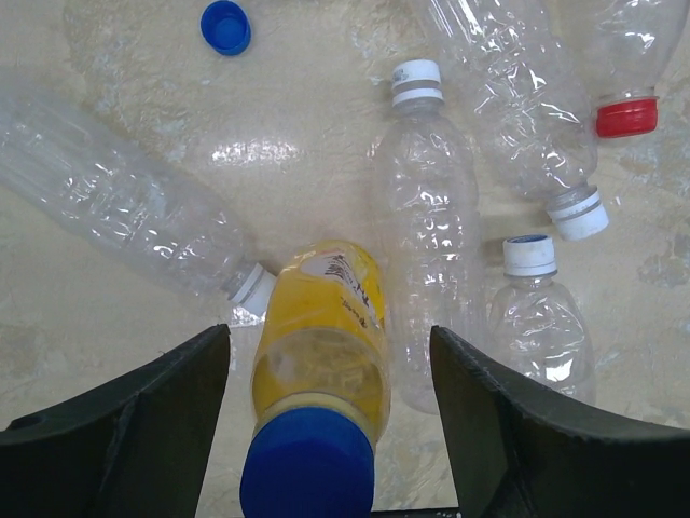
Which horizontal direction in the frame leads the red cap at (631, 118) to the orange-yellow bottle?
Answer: left
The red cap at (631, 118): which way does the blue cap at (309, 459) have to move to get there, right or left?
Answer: right
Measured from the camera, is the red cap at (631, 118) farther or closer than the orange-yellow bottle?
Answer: farther
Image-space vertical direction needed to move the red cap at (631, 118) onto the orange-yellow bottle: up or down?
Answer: down
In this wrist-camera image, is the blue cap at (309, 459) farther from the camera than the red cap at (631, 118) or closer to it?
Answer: closer
